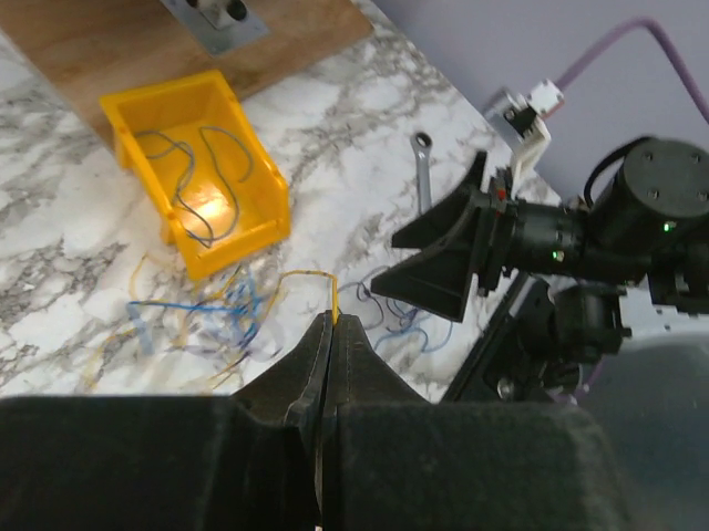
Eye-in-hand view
Work out how far the point at (565, 49) is from the camera's viewpoint. 61.5 cm
Is the point at (265, 122) more in the foreground than the point at (351, 387)? (yes/no) No
The point at (134, 376) is how far from the camera? 40.6 cm
Please estimate how far the point at (351, 387) lies from the point at (134, 376). 39.2 cm
